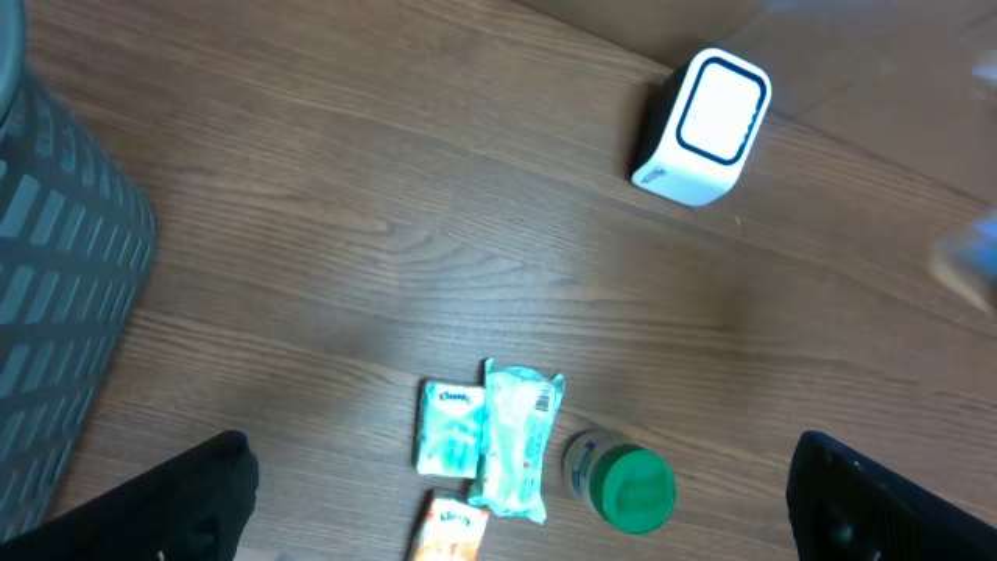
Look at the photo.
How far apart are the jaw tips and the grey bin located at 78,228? approximately 284 mm
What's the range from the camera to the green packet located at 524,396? approximately 444 mm
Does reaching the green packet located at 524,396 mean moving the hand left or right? right
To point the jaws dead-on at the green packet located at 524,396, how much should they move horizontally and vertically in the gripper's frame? 21 mm right, 213 mm down
